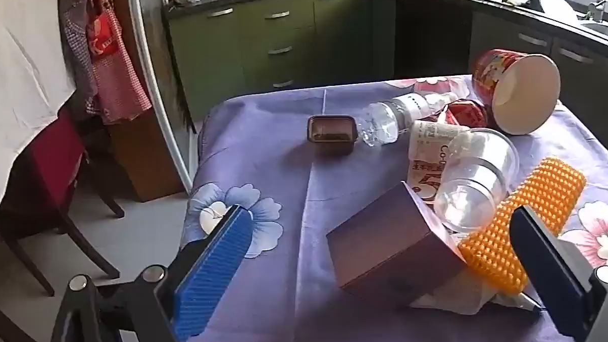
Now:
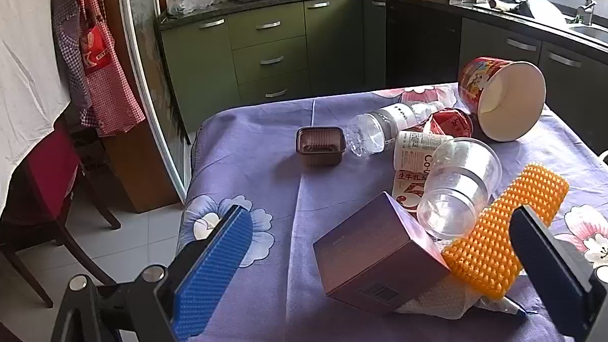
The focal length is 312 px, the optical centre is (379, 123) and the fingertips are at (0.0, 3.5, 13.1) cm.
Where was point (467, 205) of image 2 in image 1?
[485, 196]
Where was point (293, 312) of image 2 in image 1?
[302, 305]
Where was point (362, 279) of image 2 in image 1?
[378, 272]
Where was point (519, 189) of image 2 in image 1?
[537, 182]
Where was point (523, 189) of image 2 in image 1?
[541, 182]
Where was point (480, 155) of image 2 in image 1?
[498, 146]
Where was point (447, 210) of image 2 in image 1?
[464, 202]
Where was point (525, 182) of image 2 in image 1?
[543, 175]
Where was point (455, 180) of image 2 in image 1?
[473, 171]
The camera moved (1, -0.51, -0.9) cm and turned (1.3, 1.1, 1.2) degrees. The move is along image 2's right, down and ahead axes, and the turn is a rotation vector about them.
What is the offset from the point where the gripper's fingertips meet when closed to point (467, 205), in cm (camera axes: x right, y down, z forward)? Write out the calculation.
Match in image 1: (485, 196)
Lens distortion: too large to triangulate
Depth by eye ≈ 26.3 cm
Right of the camera ≈ 7.8 cm
Down from the camera ≈ 7.3 cm
Offset = (right, down, depth) − fingertips = (7.8, 7.3, 26.3) − (0.0, 3.5, 13.1) = (7.8, 3.8, 13.2) cm
Between the fingers? no
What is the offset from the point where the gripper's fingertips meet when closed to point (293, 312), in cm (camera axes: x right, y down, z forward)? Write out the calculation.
Match in image 1: (302, 305)
Lens distortion: too large to triangulate
Depth by eye ≈ 24.0 cm
Right of the camera ≈ -8.0 cm
Down from the camera ≈ 17.5 cm
Offset = (right, down, depth) − fingertips = (-8.0, 17.5, 24.0) − (0.0, 3.5, 13.1) = (-8.0, 14.0, 10.9) cm
Between the fingers? no
